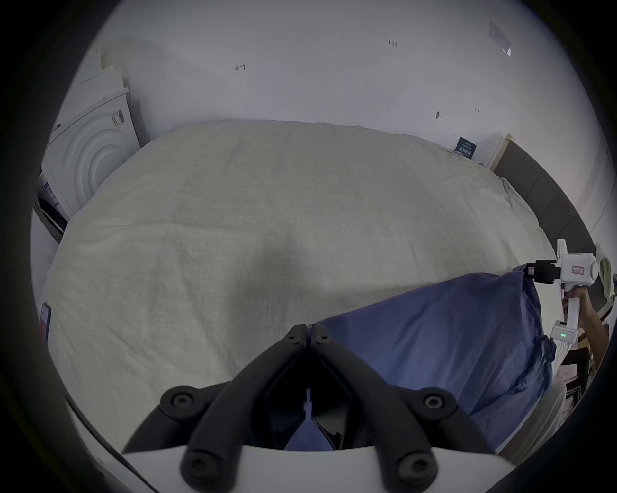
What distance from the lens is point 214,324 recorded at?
7.02 inches

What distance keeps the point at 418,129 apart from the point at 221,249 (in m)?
1.052

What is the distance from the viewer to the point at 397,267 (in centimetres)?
24.4

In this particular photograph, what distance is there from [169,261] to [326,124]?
2.507 ft

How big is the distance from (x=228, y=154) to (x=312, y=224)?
327 millimetres

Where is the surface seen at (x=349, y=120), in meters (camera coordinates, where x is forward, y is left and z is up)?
(0.717, -0.190, 0.601)

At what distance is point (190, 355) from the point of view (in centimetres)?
15.2

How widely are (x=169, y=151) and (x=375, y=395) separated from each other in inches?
28.69

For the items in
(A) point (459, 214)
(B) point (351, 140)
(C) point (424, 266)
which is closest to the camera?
(C) point (424, 266)

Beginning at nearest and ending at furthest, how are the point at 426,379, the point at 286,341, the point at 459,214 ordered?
the point at 286,341, the point at 426,379, the point at 459,214

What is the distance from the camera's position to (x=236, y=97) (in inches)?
23.80

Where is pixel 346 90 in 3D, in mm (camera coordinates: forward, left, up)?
(601, -167, 696)

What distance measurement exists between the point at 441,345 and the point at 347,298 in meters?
0.143

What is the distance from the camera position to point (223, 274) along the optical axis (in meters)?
0.214

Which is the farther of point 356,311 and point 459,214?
point 459,214

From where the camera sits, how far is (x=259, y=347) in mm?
171

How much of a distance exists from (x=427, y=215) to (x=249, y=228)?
0.344 meters

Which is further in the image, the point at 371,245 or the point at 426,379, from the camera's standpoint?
the point at 371,245

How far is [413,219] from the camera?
1.025 ft

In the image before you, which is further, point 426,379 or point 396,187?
point 396,187

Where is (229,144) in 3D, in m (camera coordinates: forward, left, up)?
(0.451, 0.235, 0.305)

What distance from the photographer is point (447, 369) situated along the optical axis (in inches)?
5.99

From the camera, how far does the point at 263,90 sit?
59.5 cm
